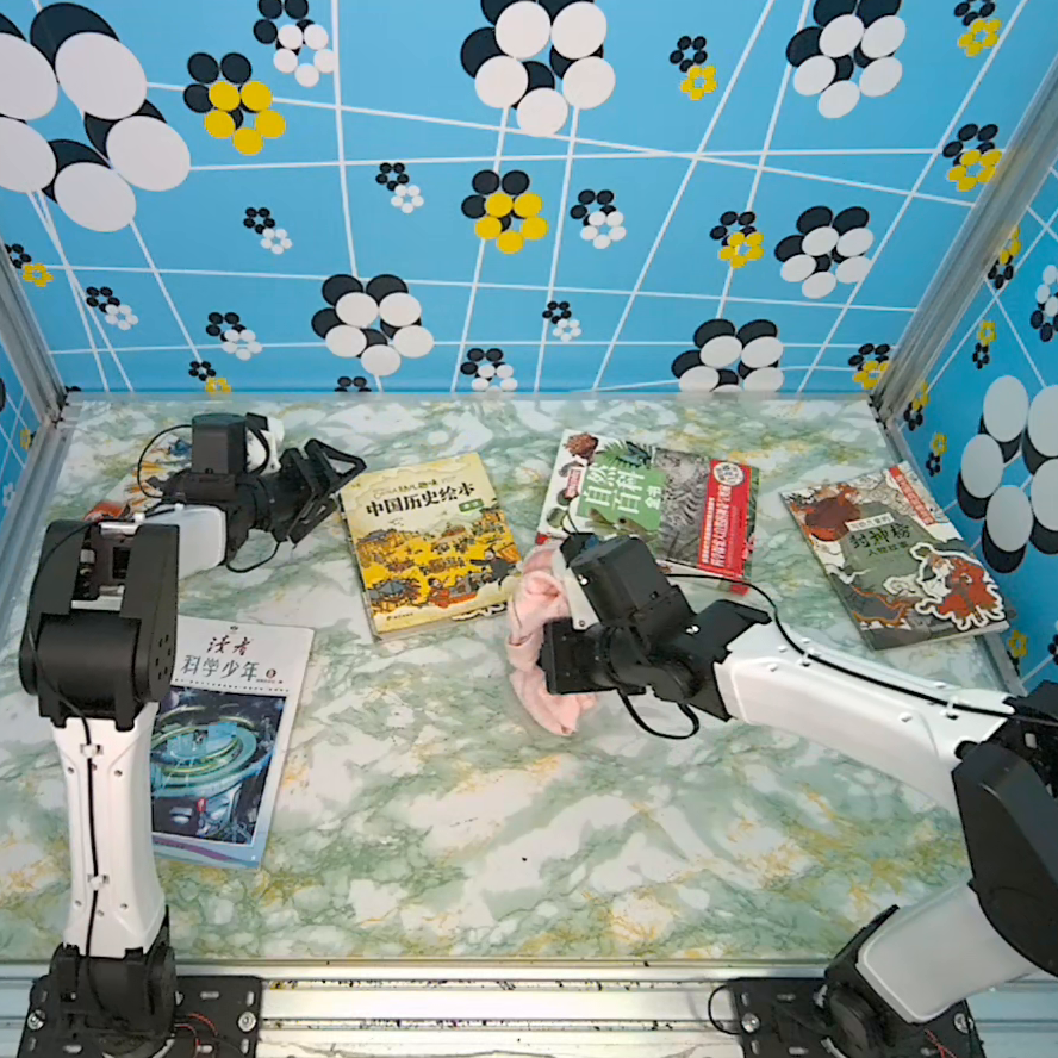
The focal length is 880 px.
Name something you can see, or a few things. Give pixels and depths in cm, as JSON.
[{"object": "red brown illustrated book", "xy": [907, 578], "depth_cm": 102.2}]
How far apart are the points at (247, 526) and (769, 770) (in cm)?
58.7
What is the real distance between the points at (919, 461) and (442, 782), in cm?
80.8
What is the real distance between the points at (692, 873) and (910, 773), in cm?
37.7
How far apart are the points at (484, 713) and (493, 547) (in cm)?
20.6
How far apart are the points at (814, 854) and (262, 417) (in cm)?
73.6
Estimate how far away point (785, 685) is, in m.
0.578
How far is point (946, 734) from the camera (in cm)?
48.4
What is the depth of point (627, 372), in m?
1.236
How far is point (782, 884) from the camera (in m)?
0.824
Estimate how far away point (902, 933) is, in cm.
59.8
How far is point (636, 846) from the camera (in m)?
0.849
